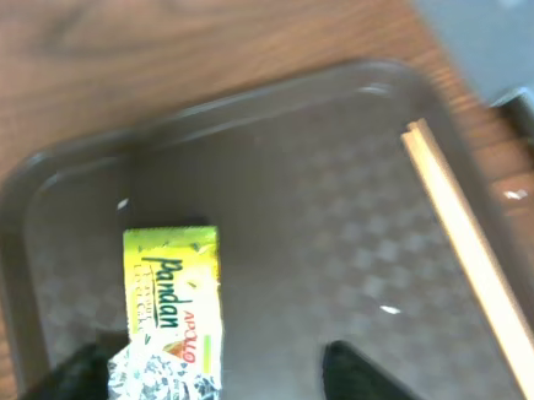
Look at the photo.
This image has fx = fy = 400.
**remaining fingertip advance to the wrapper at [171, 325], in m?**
about 0.099 m

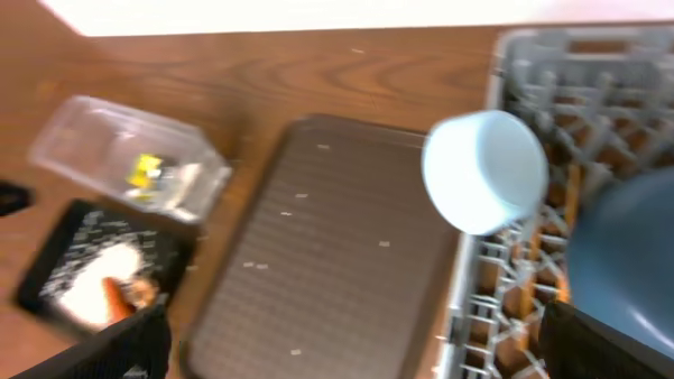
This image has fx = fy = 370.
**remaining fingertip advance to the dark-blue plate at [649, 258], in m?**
about 0.166 m

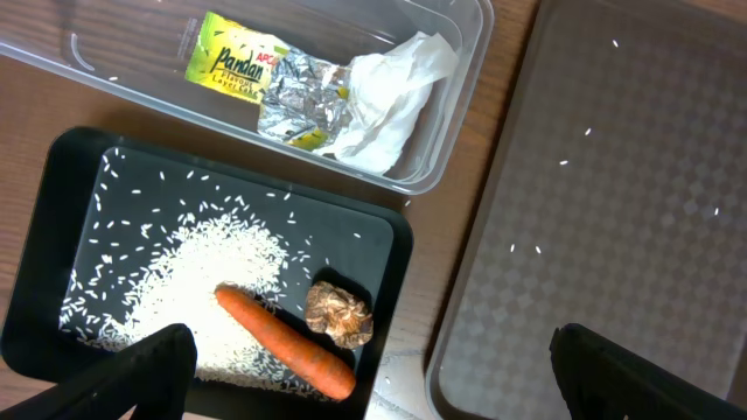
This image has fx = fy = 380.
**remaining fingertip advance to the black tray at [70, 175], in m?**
about 0.199 m

